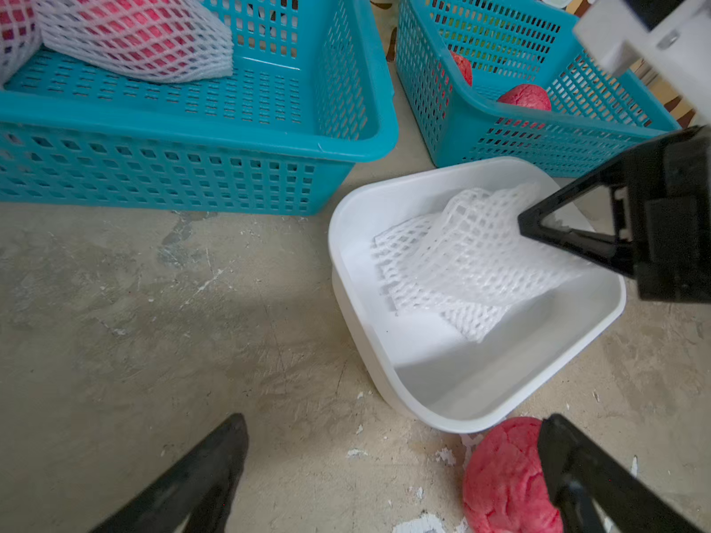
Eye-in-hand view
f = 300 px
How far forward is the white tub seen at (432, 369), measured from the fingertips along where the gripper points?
0.112 m
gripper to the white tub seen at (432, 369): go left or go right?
right
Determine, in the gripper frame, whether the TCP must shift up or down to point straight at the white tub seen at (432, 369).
down
